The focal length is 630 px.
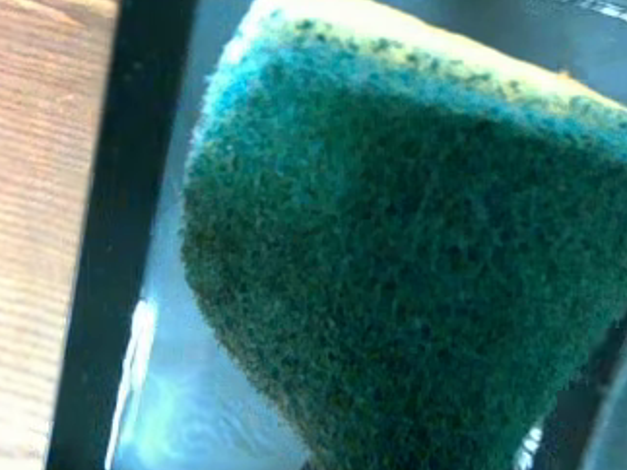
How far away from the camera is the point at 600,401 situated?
0.215m

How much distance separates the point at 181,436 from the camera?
0.281m

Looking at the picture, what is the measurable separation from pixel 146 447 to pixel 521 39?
22.7 cm

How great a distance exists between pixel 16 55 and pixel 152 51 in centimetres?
7.2

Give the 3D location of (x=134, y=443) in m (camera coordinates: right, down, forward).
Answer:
(-0.075, 0.089, 0.286)

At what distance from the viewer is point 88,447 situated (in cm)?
26.6

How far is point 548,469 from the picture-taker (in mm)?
241

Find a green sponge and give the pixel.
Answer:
(422, 251)

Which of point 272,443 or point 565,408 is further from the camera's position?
point 272,443

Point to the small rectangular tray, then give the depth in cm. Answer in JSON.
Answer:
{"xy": [169, 98], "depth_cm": 24.2}

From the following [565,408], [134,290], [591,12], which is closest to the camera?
[591,12]

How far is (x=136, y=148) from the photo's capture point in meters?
0.233

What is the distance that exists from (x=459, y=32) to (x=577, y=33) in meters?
0.043

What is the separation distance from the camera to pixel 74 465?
261 millimetres

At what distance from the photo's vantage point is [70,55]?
0.842 feet

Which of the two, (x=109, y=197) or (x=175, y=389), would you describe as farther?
(x=175, y=389)

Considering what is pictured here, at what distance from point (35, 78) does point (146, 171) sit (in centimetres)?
6.3

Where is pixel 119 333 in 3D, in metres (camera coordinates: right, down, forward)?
(-0.075, 0.038, 0.262)

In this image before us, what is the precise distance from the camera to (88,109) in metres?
0.260
